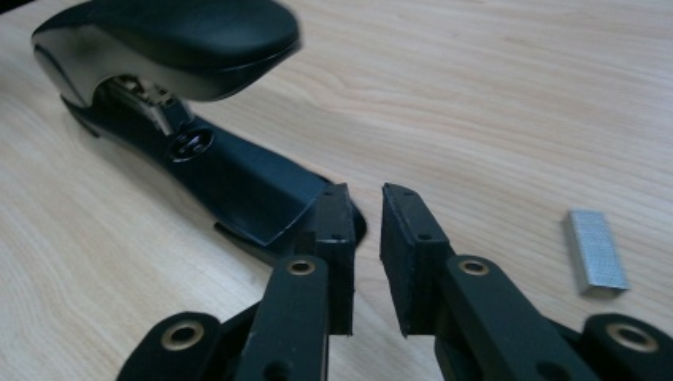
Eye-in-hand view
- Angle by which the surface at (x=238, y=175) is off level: 2°
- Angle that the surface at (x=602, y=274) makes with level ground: 2°
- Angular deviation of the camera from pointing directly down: 40°
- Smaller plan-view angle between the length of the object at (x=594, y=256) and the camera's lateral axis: 81°
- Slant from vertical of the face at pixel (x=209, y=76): 4°
